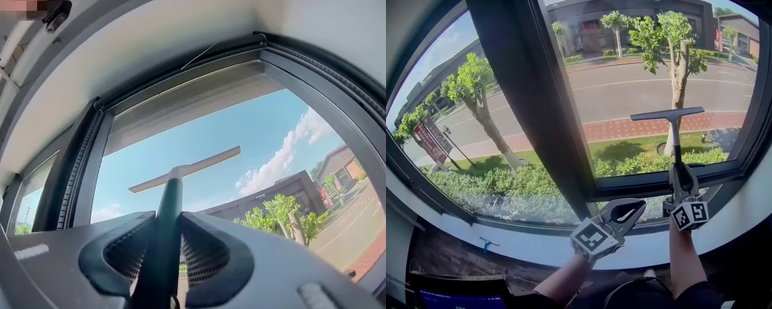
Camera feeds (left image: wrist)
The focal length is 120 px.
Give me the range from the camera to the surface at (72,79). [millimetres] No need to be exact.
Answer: Looking through the camera, the surface at (72,79) is about 360 millimetres away.
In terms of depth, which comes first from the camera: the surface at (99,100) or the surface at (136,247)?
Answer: Weighing the surface at (99,100) against the surface at (136,247) for camera distance, the nearer is the surface at (136,247).
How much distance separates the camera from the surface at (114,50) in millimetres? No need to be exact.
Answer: Along the camera's viewing axis, the surface at (114,50) is 356 millimetres out.
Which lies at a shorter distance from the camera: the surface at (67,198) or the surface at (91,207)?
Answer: Of the surface at (91,207) and the surface at (67,198), the one nearer the lens is the surface at (67,198).
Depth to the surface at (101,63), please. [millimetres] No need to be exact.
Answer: The camera is separated from the surface at (101,63) by 375 millimetres.
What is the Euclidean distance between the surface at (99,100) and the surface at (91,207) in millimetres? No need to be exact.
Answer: A string stretched from the surface at (99,100) to the surface at (91,207) would measure 443 millimetres.
